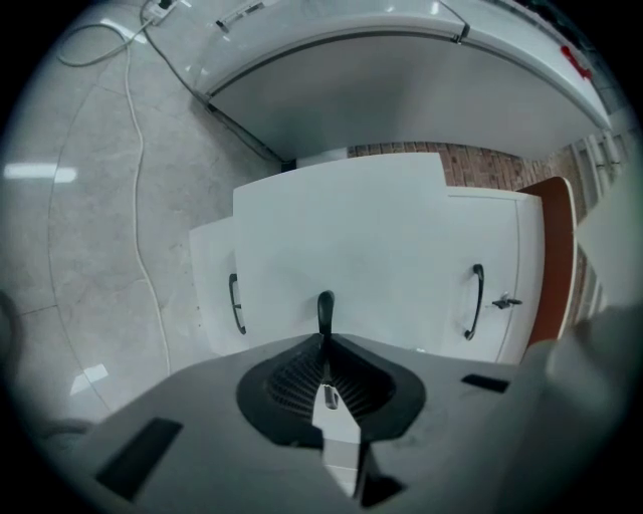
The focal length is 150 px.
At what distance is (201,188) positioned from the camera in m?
0.303

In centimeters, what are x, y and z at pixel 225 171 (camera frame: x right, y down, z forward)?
(-29.8, -26.1, 37.5)

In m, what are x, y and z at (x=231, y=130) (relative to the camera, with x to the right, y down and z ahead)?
(-0.309, -0.426, 0.370)

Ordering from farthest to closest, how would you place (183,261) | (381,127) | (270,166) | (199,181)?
(270,166) → (381,127) → (199,181) → (183,261)

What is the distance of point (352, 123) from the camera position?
451 mm

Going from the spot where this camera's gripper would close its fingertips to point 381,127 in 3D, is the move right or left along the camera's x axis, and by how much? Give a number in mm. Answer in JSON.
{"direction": "right", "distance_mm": 216}

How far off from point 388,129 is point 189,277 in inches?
31.80

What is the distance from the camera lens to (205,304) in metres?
0.280

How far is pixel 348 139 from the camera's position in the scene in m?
0.555

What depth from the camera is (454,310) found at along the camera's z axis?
6.49 inches

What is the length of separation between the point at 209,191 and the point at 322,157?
552 mm

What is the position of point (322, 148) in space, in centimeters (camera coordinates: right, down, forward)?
(-1.0, -50.9, 61.6)

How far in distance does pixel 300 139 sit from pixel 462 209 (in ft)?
2.080

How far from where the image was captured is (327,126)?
466 mm

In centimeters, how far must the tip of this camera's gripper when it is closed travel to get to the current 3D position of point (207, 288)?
30.5

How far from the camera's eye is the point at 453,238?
15.9cm

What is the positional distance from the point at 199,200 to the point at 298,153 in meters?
0.526

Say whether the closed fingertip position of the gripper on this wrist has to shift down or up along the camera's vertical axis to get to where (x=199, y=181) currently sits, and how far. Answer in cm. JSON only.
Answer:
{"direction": "up", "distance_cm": 24.6}

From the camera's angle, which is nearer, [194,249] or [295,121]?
[194,249]

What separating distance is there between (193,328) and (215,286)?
4.97 inches

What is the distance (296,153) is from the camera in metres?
0.635

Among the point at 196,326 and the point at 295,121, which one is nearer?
the point at 196,326

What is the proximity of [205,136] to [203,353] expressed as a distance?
0.573 meters

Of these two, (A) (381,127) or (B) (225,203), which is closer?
(B) (225,203)

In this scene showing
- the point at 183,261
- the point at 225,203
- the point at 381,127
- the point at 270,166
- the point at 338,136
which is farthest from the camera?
the point at 270,166

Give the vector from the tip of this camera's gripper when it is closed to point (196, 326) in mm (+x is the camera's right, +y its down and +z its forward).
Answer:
(-301, 107, 158)

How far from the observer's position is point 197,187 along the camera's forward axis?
29.1 centimetres
